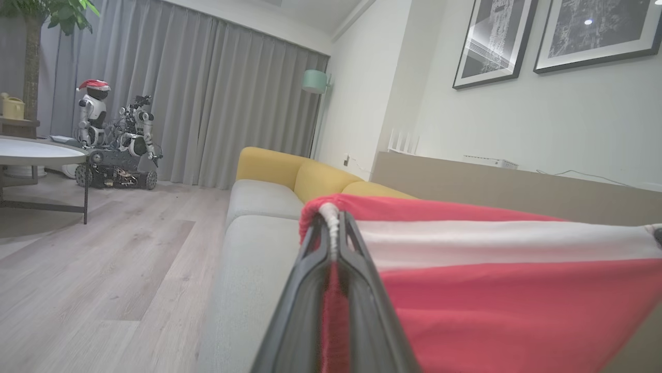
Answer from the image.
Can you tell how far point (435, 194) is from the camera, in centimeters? 125.6cm.
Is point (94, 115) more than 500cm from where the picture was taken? No
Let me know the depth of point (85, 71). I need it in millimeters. Depth: 2670mm.
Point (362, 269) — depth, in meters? Roughly 0.074m from the viewpoint.
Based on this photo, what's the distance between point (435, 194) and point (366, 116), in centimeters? I get 107.3cm.
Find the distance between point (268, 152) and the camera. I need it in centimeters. Its depth is about 274.4cm.
